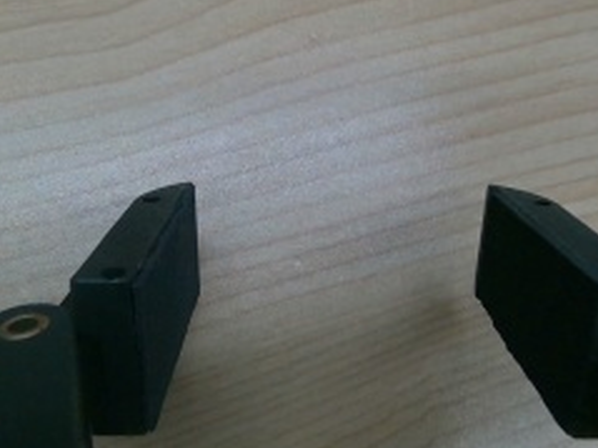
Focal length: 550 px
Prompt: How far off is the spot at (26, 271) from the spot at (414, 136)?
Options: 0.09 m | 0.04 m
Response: 0.09 m

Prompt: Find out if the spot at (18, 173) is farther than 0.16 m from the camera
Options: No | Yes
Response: No

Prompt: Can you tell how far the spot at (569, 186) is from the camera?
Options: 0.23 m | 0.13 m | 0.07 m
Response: 0.13 m

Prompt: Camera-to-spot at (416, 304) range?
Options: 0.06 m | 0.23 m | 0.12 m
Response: 0.12 m

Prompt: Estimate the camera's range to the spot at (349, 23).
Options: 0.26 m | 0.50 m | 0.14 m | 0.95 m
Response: 0.14 m

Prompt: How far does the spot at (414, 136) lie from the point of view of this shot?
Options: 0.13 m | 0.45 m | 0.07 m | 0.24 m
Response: 0.13 m

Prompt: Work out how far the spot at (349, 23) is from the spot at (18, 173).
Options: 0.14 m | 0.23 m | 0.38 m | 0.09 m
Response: 0.09 m

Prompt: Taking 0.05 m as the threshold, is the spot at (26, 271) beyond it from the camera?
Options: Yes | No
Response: Yes

